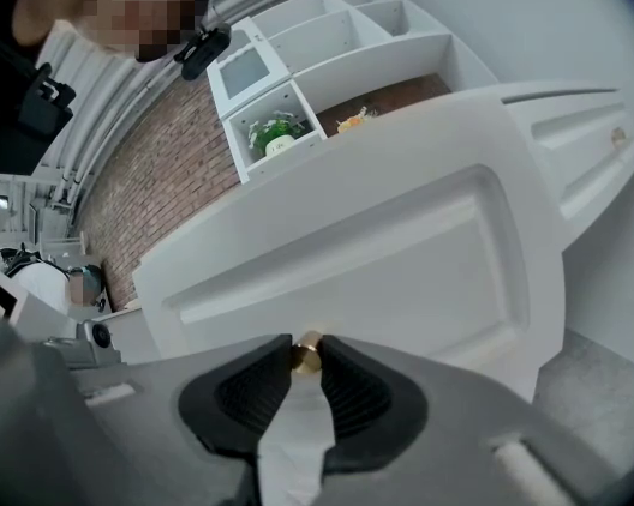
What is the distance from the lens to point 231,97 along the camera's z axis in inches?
19.34

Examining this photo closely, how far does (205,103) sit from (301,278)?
146.6cm

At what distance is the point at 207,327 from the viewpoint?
133 millimetres

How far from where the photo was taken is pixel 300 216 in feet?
0.36

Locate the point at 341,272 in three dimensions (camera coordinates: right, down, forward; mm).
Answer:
(16, 13, 116)

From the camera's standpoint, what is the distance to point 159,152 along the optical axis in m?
0.96

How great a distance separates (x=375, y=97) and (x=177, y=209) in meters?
1.31

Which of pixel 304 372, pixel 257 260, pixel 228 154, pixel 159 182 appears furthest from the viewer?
pixel 159 182

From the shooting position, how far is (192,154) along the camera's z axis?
905 mm

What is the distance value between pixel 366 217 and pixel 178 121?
1611 mm

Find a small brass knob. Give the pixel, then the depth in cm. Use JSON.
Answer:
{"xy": [305, 355], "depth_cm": 9.9}

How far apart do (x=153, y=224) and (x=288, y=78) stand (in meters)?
1.28

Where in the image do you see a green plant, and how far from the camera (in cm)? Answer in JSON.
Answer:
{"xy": [281, 130], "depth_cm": 52.9}

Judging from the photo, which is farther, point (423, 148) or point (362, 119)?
point (362, 119)

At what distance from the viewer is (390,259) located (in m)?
0.11

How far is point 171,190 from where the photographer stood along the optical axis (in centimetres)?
95.3

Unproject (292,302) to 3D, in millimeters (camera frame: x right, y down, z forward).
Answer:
(-17, 34, 121)

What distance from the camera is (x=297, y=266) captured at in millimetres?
120

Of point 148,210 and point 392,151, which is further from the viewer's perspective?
point 148,210
